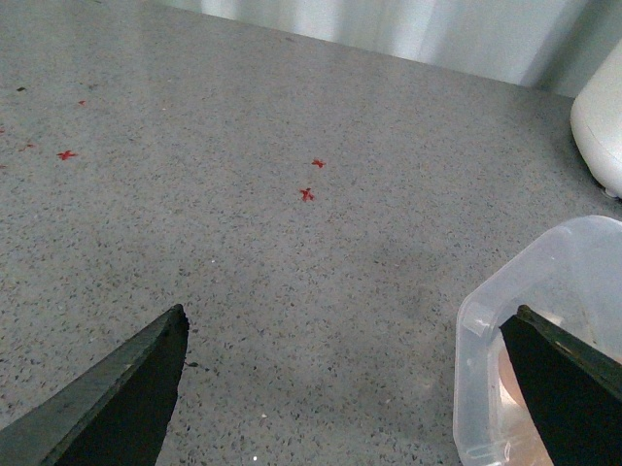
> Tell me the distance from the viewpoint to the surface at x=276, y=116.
41.9cm.
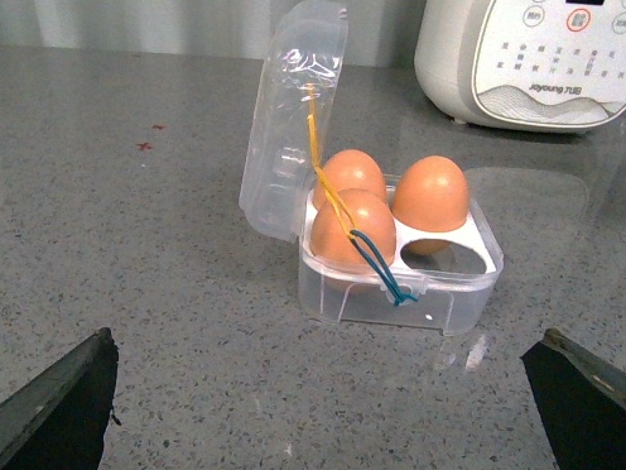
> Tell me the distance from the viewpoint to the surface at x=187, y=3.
68.9cm.
